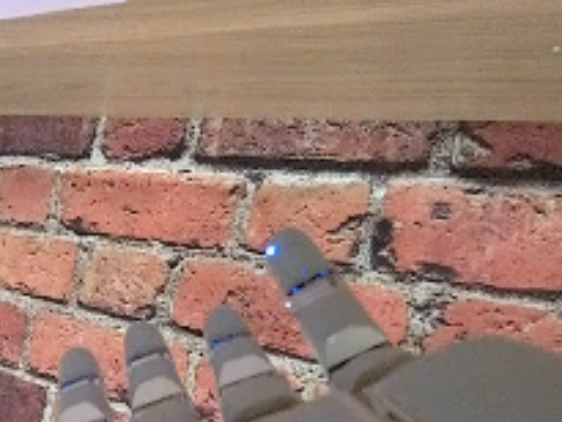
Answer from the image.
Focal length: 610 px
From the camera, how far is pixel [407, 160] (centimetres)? about 50.2 centimetres
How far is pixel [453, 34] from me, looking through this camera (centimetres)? about 36.1 centimetres
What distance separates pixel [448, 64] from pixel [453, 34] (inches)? about 1.6 inches
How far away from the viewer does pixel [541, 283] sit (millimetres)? about 465 millimetres
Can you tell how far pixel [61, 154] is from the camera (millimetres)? about 597 millimetres
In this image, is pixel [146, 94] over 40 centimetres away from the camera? yes
